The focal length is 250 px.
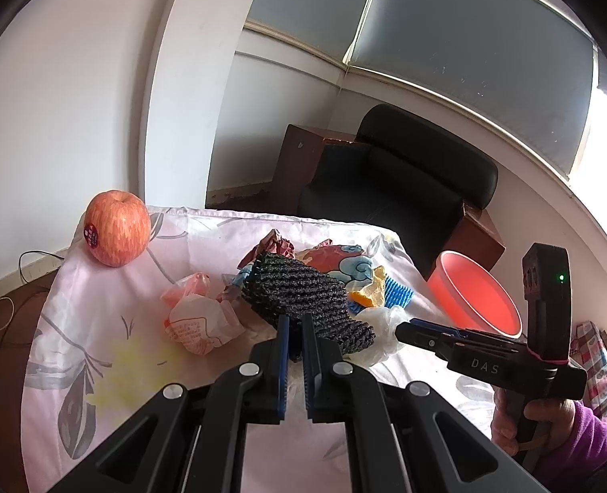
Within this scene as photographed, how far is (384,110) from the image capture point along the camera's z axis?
120.7cm

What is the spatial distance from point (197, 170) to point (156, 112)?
0.31m

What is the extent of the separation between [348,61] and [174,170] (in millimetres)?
1406

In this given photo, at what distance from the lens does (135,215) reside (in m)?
0.21

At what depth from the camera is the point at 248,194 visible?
1483 millimetres

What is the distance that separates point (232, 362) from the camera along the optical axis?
18.6 centimetres

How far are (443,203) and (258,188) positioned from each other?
1.08 m

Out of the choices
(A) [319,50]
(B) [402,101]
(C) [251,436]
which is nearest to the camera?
(C) [251,436]

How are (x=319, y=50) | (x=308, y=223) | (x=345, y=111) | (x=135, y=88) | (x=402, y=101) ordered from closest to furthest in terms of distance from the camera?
1. (x=308, y=223)
2. (x=135, y=88)
3. (x=319, y=50)
4. (x=402, y=101)
5. (x=345, y=111)

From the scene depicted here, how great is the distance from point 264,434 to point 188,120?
886 mm

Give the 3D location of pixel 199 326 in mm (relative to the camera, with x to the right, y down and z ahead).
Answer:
(-77, 59, 164)

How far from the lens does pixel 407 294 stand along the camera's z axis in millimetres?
304

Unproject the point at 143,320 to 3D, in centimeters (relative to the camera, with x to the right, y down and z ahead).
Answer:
(-14.7, 6.6, 18.4)

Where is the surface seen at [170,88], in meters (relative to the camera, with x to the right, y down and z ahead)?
(-0.412, -0.509, 0.579)

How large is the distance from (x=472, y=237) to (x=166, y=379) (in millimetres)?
812

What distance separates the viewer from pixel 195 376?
164 mm

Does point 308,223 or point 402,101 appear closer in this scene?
point 308,223

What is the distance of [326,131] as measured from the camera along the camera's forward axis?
1060 millimetres

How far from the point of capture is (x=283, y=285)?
0.537ft

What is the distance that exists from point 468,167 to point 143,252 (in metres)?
1.35

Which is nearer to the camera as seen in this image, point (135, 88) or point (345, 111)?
point (135, 88)

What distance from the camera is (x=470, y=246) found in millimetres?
649

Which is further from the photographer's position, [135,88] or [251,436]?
[135,88]
